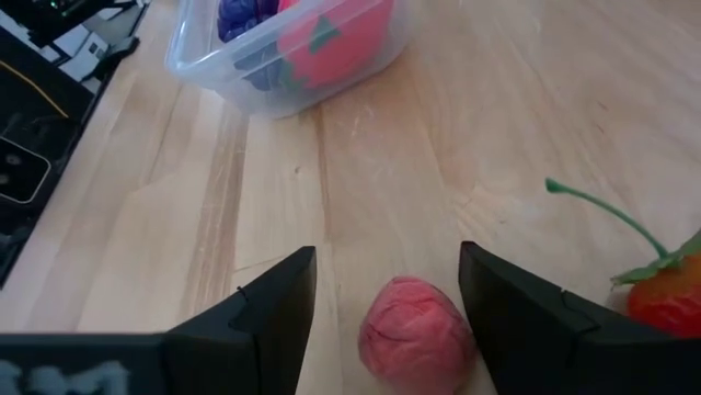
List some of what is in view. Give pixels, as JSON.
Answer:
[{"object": "small round pinkish-red fruit", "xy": [416, 330]}, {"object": "green stem", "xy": [611, 209]}]

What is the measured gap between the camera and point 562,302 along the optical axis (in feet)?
0.224

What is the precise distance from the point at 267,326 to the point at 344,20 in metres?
0.139

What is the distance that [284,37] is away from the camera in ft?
0.513

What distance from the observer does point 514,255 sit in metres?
0.120

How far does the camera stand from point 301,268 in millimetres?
88

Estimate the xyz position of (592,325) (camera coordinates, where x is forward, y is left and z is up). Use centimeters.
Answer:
(5.9, -4.0, -2.1)

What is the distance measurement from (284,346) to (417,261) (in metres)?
0.070

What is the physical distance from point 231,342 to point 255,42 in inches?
5.42

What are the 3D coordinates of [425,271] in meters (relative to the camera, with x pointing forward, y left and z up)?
(0.129, -0.027, -0.026)

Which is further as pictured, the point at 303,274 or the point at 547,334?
the point at 303,274

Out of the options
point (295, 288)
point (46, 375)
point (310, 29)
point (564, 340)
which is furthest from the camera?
point (310, 29)

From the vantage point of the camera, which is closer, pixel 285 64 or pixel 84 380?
pixel 84 380

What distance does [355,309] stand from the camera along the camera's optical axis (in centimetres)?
13.3

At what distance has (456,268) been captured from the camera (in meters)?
0.125

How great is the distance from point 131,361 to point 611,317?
7.3 cm

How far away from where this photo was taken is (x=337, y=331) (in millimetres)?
132

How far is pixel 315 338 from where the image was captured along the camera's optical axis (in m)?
0.133
